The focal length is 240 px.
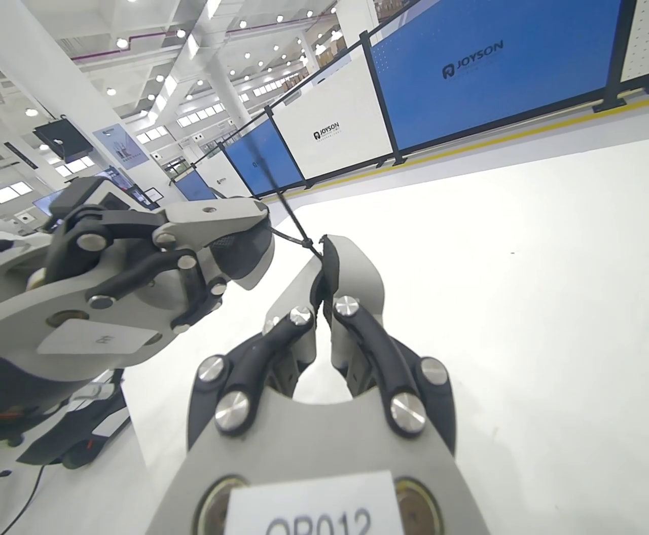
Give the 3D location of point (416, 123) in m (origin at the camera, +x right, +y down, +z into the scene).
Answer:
(0.818, -1.223, 2.112)

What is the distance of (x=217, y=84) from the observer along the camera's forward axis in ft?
18.992

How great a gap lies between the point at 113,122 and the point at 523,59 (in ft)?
19.035

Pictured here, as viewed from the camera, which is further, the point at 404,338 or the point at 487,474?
the point at 404,338

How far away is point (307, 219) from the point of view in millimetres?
606

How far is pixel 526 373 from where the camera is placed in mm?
169

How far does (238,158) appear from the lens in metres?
3.534

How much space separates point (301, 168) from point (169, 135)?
15.473ft

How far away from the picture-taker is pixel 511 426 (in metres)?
0.150

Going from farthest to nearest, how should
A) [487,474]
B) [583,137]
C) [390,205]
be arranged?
[583,137], [390,205], [487,474]

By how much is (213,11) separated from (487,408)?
7780 mm

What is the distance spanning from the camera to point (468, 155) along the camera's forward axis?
180.2 centimetres

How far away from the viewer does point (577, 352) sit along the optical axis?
0.165 meters

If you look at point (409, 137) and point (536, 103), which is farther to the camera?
point (409, 137)

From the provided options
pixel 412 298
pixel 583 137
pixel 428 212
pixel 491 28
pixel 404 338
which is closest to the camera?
pixel 404 338

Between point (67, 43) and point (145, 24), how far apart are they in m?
1.524

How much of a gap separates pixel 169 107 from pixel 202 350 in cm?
754.9

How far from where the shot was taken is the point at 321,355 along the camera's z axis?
0.258 metres

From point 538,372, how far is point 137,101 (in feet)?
26.499

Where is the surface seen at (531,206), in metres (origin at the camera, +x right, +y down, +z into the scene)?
(0.255, -0.061, 0.286)

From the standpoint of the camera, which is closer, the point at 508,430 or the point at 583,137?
the point at 508,430

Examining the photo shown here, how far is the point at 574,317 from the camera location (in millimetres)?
181

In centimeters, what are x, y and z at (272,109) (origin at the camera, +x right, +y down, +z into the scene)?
(-66.9, -176.3, 272.1)
